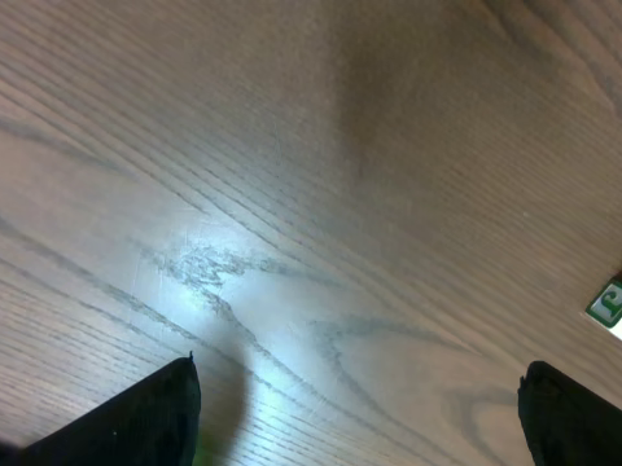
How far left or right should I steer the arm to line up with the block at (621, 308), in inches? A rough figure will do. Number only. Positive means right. 7
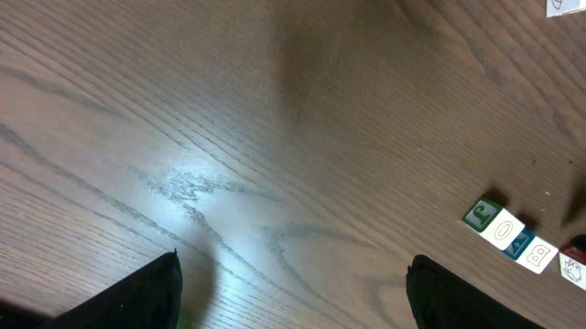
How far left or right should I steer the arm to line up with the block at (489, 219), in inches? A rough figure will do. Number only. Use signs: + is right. 7
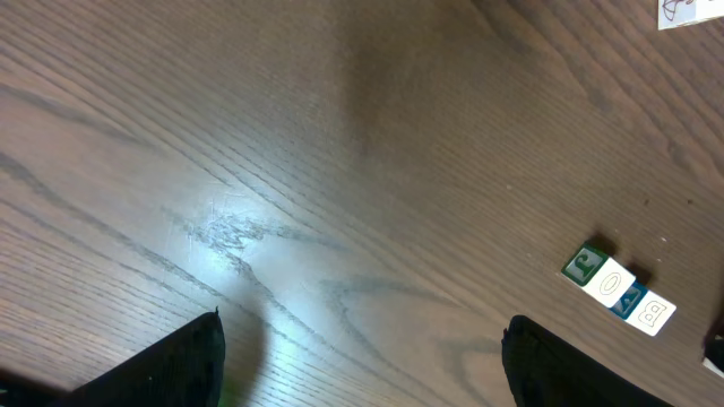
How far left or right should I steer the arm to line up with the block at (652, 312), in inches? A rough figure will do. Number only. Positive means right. 9
